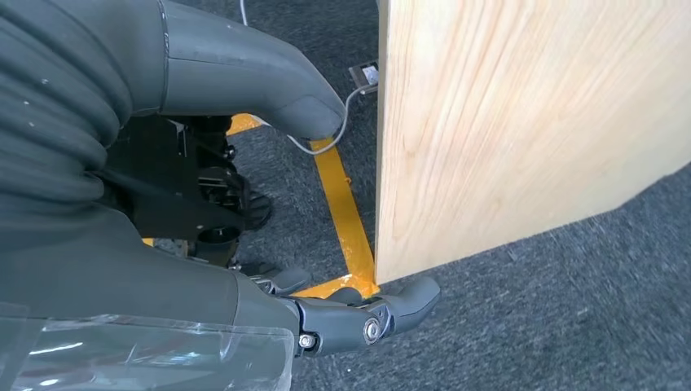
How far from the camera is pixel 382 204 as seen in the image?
0.393 metres

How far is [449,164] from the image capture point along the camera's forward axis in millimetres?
356

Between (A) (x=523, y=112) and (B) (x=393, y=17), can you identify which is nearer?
(B) (x=393, y=17)

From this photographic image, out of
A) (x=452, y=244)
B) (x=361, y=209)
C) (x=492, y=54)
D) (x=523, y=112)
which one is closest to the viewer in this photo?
(x=492, y=54)

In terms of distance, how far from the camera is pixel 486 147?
34.6cm

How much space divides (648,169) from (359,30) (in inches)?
32.10

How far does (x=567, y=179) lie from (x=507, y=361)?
360mm

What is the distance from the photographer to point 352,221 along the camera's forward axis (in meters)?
0.791

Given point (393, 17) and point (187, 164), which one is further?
point (187, 164)

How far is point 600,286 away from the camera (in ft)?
2.277

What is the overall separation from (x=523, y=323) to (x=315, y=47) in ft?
2.934

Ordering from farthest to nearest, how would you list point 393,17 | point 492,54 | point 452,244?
point 452,244
point 492,54
point 393,17

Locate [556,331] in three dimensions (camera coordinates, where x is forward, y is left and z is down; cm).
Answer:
(66.3, -40.4, 25.1)

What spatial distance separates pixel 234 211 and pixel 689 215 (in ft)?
3.065

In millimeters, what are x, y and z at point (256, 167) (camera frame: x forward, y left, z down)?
(870, 218, -81)

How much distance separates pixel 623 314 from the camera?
0.667m

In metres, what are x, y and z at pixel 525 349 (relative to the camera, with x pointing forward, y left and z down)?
(0.654, -0.341, 0.280)

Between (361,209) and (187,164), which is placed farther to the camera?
(361,209)

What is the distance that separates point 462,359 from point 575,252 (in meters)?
0.332

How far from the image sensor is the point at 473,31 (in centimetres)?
21.3

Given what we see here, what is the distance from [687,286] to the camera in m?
0.683

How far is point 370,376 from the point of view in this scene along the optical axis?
2.135 feet

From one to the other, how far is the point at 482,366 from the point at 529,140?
1.549 ft
